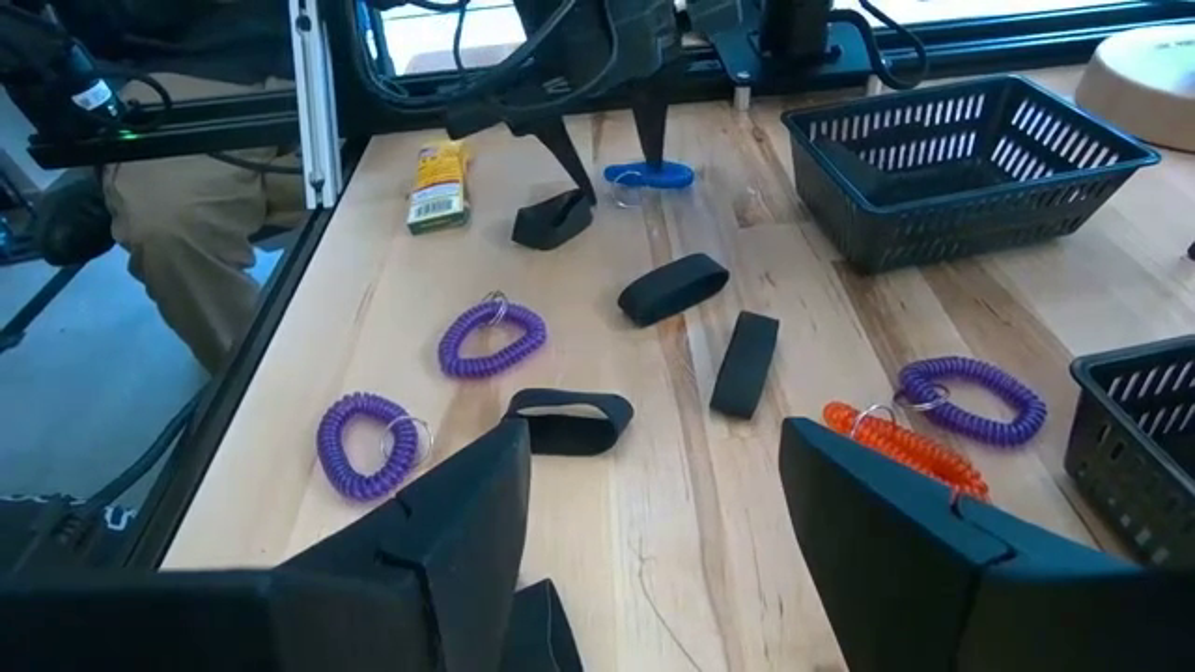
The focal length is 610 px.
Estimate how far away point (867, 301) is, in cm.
31.7
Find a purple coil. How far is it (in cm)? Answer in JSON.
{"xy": [363, 488], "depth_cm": 25.3}
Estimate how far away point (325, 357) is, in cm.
31.9
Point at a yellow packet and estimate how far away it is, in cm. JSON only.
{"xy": [437, 211], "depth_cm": 38.8}
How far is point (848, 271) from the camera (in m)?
0.334
